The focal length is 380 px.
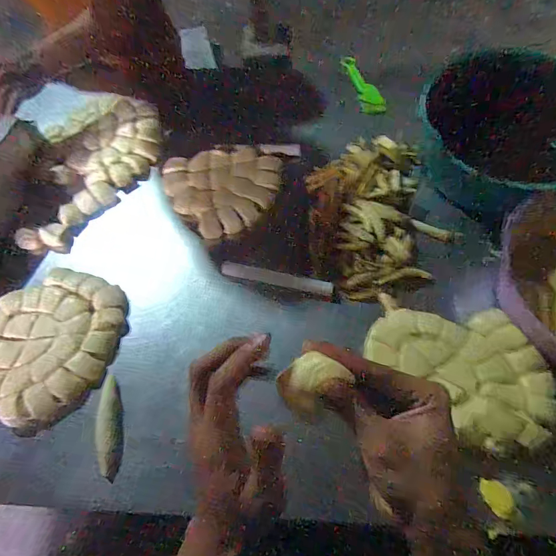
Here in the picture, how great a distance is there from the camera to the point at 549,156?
602 mm

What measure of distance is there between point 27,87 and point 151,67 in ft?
0.81

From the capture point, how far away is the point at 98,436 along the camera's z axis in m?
0.54

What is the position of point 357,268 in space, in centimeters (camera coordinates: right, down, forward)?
(13.1, -1.6, 62.3)

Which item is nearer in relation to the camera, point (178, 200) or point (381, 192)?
point (381, 192)

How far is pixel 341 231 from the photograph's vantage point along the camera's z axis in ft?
2.14

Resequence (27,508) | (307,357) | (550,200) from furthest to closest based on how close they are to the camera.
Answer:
(550,200) → (27,508) → (307,357)

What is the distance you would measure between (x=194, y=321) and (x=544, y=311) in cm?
54.4

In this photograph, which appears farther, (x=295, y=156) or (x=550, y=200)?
(x=295, y=156)

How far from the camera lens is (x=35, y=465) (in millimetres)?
532

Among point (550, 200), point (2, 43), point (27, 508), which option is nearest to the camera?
point (27, 508)

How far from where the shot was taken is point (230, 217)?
2.241ft

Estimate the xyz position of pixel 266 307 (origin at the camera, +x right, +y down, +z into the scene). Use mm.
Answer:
(-18, 49, 624)

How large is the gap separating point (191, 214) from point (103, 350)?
27.6 centimetres

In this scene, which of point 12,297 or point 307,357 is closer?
point 307,357

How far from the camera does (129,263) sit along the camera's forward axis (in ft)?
2.38

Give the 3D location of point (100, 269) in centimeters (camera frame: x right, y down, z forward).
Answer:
(-32.9, -1.6, 70.0)

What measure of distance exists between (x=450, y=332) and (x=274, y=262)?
300 millimetres

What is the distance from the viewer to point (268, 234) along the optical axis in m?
0.68

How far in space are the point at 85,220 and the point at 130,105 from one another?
0.28 meters

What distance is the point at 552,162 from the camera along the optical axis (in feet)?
1.97

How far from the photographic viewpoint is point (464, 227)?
66.2 centimetres

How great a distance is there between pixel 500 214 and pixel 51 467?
0.80 metres
